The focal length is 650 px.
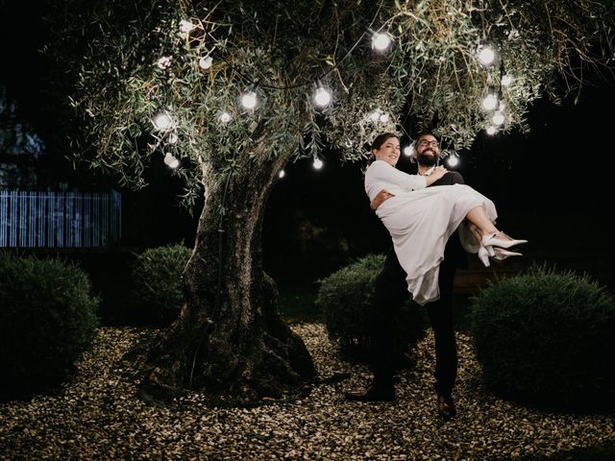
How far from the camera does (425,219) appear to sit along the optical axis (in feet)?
17.3

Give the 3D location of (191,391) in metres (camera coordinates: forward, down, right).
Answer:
(6.20, 1.54, -1.11)

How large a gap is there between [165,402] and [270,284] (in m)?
1.70

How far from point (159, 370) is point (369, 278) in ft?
8.36

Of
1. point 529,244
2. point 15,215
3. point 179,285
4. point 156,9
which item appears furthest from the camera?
point 15,215

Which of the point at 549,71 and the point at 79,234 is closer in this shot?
the point at 549,71

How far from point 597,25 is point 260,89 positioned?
9.85 ft

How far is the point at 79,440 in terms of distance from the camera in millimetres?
5008

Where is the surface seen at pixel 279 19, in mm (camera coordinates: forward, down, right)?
(5305, -1727, -232)

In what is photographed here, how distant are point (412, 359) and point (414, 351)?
1.33 feet

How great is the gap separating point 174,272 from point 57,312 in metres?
3.56

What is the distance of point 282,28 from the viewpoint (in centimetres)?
542

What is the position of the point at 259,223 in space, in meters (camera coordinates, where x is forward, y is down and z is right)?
(6.69, -0.07, -0.49)

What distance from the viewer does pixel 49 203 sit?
59.8 feet

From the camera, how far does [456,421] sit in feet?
18.4

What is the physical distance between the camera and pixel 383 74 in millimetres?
6168

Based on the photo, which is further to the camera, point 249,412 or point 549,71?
point 549,71

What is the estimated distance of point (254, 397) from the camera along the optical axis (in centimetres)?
603

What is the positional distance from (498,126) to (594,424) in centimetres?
405

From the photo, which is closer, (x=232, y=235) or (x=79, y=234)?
(x=232, y=235)

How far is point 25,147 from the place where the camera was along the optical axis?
18.9 m

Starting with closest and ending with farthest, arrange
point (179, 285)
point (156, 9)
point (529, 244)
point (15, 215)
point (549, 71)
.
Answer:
1. point (156, 9)
2. point (549, 71)
3. point (179, 285)
4. point (529, 244)
5. point (15, 215)

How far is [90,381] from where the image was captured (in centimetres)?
665
